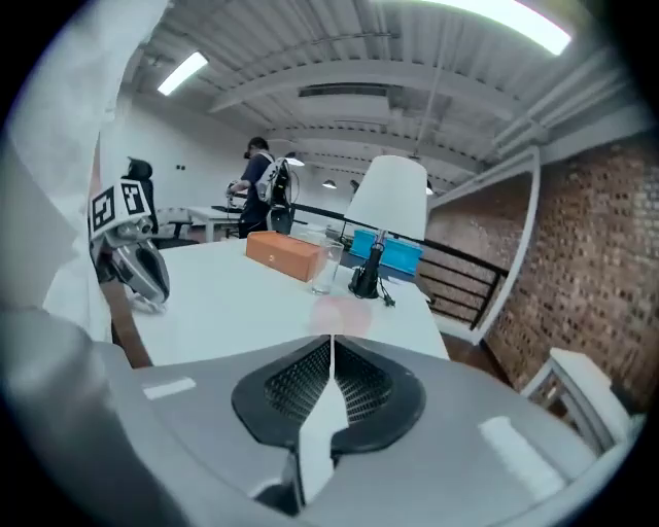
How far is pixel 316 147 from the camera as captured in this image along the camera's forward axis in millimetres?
4260

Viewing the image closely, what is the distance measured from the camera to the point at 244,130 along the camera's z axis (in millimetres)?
2968

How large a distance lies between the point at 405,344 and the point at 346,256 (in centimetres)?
59.2

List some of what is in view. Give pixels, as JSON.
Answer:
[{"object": "pink cup", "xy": [344, 316]}, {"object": "glass", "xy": [327, 269]}]

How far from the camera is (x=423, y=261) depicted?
69.66 inches

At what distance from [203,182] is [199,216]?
2.67 meters

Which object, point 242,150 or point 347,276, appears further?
point 242,150

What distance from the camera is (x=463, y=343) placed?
1.43 metres

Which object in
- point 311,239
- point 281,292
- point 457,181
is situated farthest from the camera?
point 457,181

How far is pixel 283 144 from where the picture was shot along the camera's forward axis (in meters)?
4.15

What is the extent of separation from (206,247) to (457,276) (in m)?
2.38

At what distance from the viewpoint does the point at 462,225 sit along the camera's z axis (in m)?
2.91

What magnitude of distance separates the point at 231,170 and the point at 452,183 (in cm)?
639.4

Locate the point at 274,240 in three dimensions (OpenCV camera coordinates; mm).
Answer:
(-190, -67, 491)

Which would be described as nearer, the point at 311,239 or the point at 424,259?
the point at 311,239

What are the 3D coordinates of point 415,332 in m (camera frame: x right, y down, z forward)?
(0.189, 0.165, 0.310)

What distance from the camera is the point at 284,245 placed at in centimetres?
46.1

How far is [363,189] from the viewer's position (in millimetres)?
358
